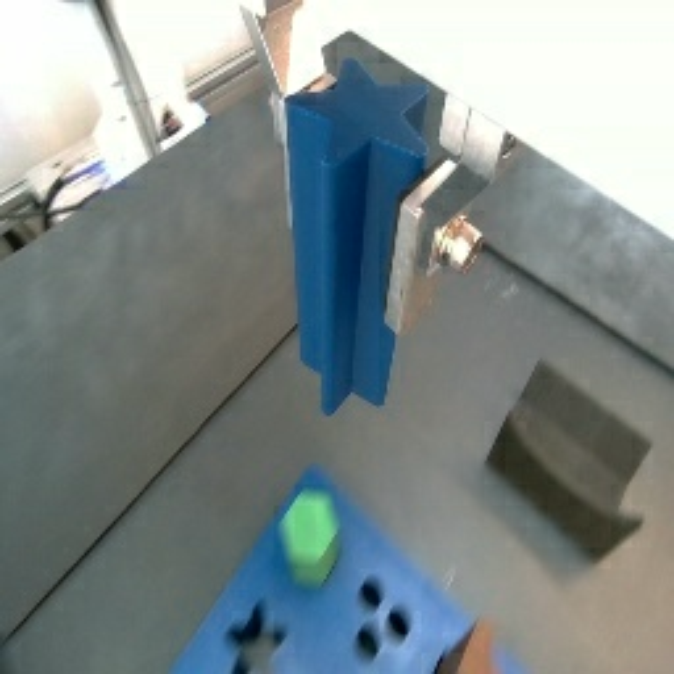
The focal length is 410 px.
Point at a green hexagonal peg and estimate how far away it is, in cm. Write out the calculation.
Position in the image: (309, 530)
Edge pixels: (283, 538), (338, 538)
Size in the image = 338 − 283 = 55 px
Physical size ≈ 4.1 cm
Distance from the camera = focal length × physical size ÷ size in the image = 410 × 4.1 ÷ 55 = 30.6 cm
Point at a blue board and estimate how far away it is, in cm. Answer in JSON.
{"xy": [372, 593], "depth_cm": 35.0}
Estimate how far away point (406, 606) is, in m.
0.329
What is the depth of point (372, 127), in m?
0.117
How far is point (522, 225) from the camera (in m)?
0.564
